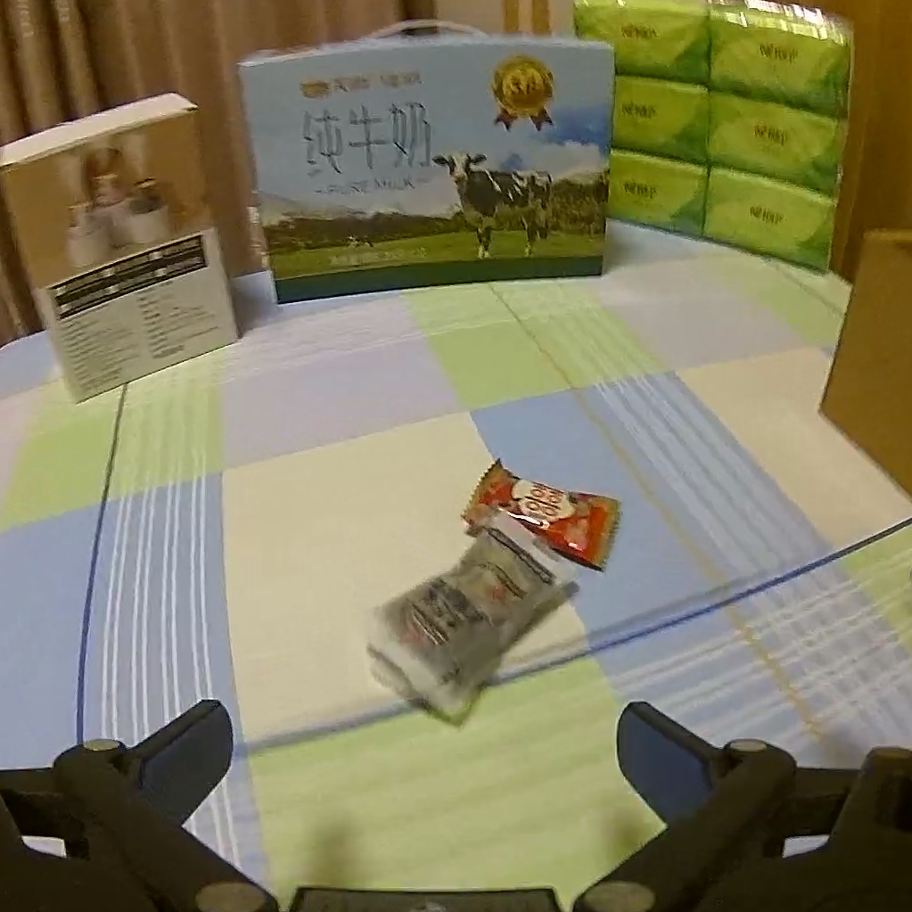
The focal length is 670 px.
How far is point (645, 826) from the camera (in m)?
0.219
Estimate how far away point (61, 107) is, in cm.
91.8
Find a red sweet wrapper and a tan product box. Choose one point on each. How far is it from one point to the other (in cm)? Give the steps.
Red sweet wrapper: at (575, 522), depth ≈ 31.0 cm
Tan product box: at (119, 249), depth ≈ 37.9 cm
Offset across the image ≈ 33.3 cm
Depth offset = 37.9 − 31.0 = 6.9 cm
Distance = √(offset across the image² + depth offset²) = √(33.3² + 6.9²) = 34.0 cm
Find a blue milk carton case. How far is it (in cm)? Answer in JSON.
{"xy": [406, 160], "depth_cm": 44.0}
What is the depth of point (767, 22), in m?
0.392
